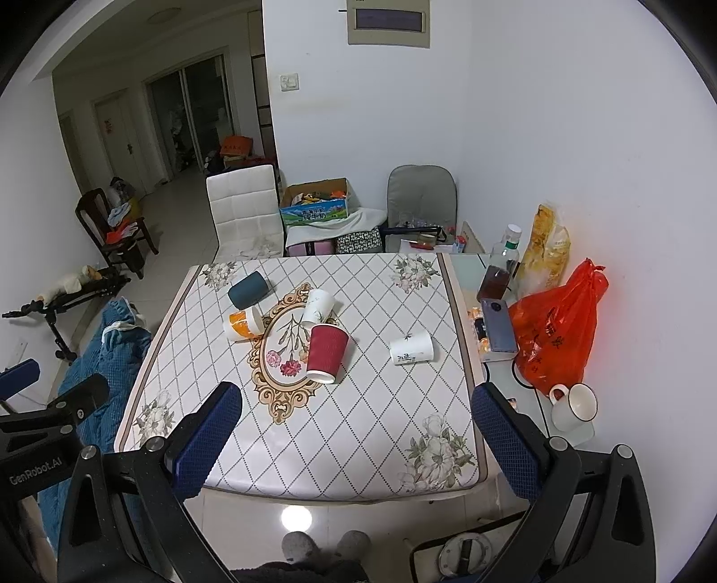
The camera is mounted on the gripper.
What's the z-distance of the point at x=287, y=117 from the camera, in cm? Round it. Looks like 113 centimeters.
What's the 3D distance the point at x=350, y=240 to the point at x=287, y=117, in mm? 747 millimeters
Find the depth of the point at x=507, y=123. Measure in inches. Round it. About 29 inches from the camera.
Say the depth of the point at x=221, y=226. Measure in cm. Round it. 141 centimeters, roughly.
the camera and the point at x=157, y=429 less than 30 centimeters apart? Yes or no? No
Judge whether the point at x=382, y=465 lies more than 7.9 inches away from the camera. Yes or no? Yes
